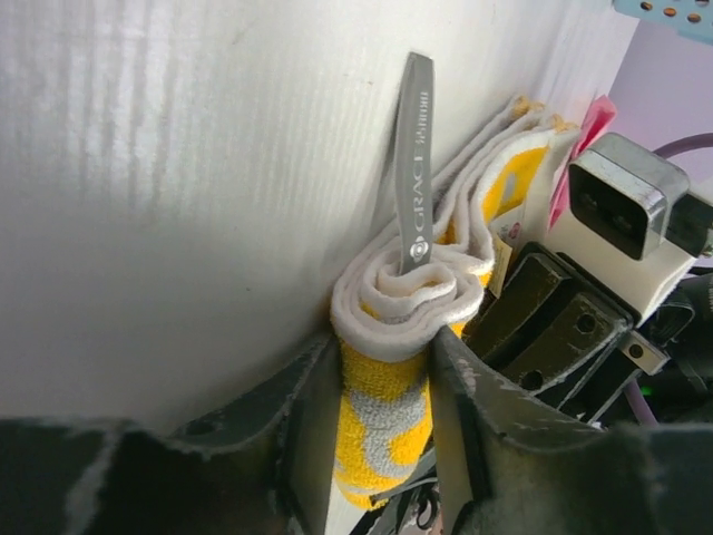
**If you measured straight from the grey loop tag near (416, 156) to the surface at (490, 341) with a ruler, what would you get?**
Somewhere around 11.8 cm.

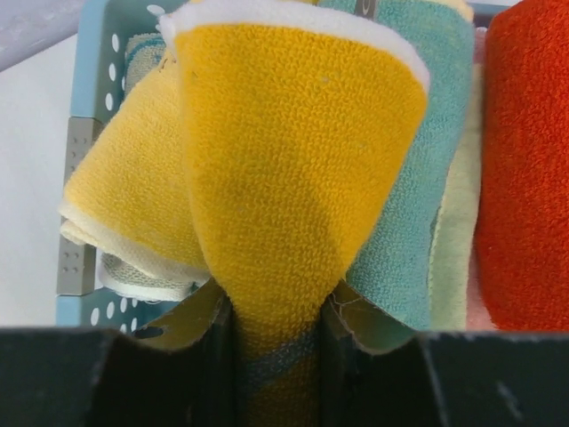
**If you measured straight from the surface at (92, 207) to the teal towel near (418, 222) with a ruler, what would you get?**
Somewhere around 10.8 cm.

